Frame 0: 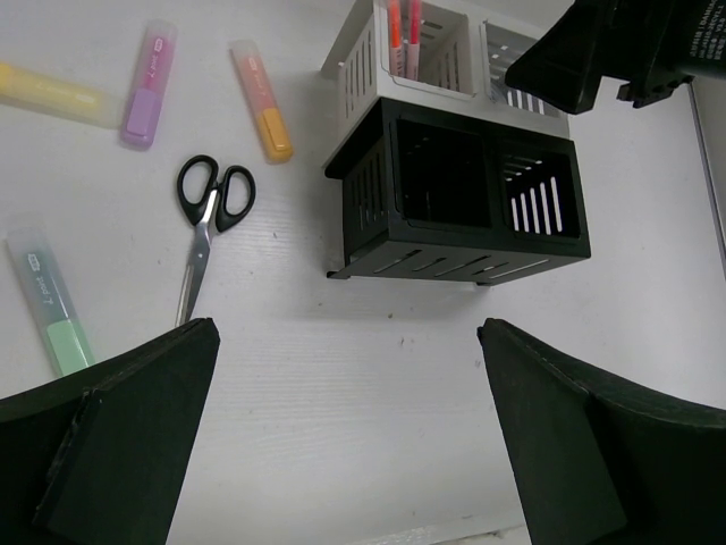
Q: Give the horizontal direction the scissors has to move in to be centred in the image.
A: right
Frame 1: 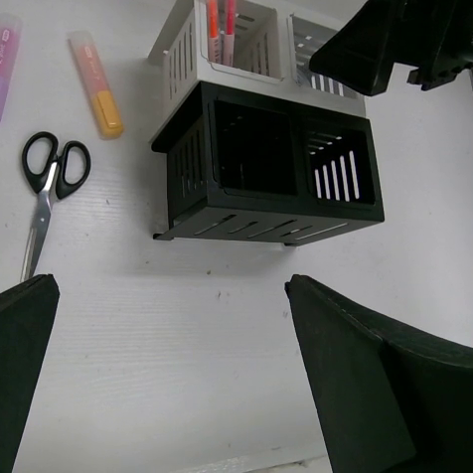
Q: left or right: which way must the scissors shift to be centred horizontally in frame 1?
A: right
